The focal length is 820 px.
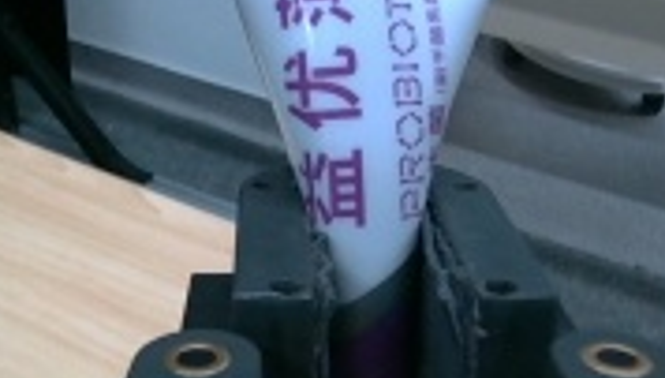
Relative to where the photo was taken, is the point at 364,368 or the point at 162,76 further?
the point at 162,76

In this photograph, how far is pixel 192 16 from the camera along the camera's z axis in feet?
5.53

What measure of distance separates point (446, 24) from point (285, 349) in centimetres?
3.8

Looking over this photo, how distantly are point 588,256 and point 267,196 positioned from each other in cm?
149.6

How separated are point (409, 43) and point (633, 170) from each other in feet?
5.81

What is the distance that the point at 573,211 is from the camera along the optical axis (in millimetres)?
1612

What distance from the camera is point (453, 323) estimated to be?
8.0 centimetres

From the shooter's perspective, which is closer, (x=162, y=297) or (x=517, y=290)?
(x=517, y=290)

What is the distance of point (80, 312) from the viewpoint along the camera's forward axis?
1.514ft

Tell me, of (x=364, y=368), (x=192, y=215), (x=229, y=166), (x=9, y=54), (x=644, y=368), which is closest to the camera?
(x=644, y=368)

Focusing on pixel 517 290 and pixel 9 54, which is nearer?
pixel 517 290

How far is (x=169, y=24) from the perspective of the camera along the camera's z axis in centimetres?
171.7

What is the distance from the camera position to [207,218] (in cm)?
53.8

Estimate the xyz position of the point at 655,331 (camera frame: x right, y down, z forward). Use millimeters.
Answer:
(531, 234, 1374)

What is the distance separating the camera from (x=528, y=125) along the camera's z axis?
72.79 inches

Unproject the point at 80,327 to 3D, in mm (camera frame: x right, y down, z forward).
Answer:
(-143, 78, 451)

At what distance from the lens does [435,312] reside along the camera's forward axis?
0.282 feet

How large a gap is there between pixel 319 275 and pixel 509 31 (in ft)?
4.64

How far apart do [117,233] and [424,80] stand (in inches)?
18.01

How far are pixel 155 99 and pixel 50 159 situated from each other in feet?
4.17

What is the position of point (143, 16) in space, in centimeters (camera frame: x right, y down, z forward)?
(-41.1, -37.3, 173.7)

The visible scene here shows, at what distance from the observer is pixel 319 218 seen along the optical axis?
8.8 centimetres

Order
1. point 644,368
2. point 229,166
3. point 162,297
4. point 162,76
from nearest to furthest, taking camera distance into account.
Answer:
point 644,368 < point 162,297 < point 229,166 < point 162,76
